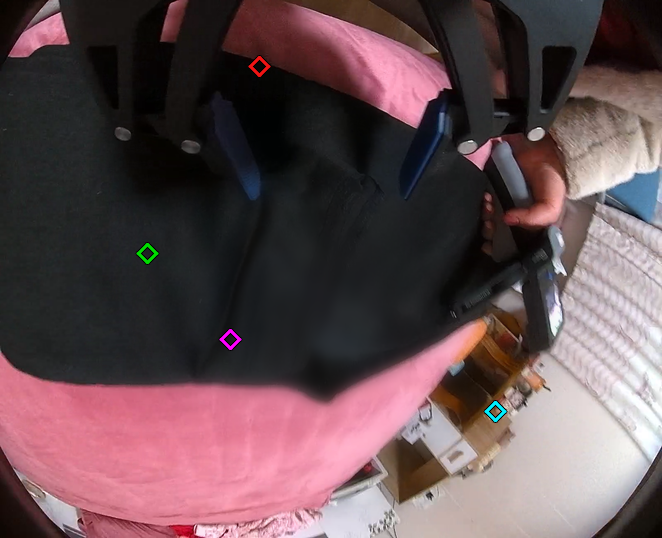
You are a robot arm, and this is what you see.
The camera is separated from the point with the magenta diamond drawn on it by 13.7 cm.
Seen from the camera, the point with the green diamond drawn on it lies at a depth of 10.2 cm.
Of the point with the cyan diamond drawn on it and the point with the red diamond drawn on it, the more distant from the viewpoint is the point with the cyan diamond drawn on it.
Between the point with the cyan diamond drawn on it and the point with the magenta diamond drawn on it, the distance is 158.5 cm.
